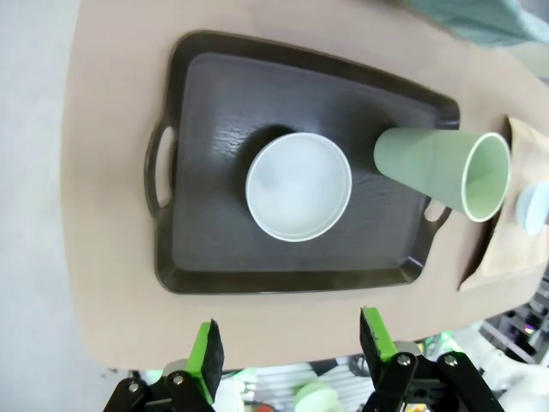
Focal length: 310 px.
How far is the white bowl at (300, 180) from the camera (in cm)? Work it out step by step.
Real size ≈ 12.5 cm
Edges: (298, 133), (298, 241)
Apparent size = 241 - 133 = 108 px
Distance = focal length · real size / apparent size = 310 · 12.5 / 108 = 35.9 cm
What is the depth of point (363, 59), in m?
0.360
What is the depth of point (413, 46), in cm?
38.5
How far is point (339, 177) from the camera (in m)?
0.369
